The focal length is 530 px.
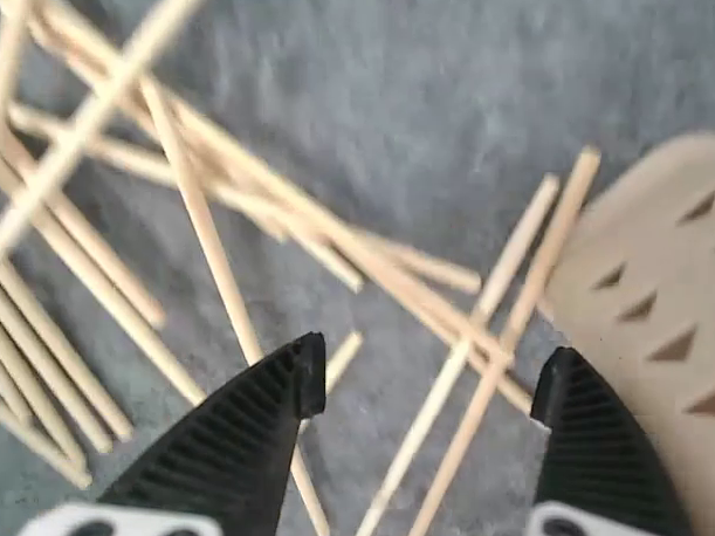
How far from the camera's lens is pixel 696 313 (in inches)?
4.19

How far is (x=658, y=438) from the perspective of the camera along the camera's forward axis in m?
0.10

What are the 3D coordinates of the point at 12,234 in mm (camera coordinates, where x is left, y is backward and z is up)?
(104, -162, 10)

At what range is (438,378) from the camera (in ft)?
0.59

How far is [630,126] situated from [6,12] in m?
0.17

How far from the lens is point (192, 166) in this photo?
149mm

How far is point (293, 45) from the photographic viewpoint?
14.1cm

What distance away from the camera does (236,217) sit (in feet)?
0.53

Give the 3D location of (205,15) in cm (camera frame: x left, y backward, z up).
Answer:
(4.0, -13.9, 6.6)

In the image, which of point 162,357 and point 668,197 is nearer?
point 668,197

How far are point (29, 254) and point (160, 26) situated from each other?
8.7 cm

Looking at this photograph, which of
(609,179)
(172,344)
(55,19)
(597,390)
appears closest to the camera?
(597,390)

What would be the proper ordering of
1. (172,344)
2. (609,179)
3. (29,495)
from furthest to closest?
(29,495)
(172,344)
(609,179)

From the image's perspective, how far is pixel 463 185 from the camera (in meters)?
0.16

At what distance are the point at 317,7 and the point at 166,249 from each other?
85mm

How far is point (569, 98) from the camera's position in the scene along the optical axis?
0.476 feet

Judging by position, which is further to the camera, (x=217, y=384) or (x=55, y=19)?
(x=217, y=384)

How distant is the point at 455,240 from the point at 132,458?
0.15m

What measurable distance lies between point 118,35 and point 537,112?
0.12 m

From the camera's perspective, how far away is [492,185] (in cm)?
15.6

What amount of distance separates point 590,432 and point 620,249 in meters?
0.06

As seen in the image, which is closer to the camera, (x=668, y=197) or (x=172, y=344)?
(x=668, y=197)

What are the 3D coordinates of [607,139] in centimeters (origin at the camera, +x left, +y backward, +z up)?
(-7.1, -14.9, 3.7)
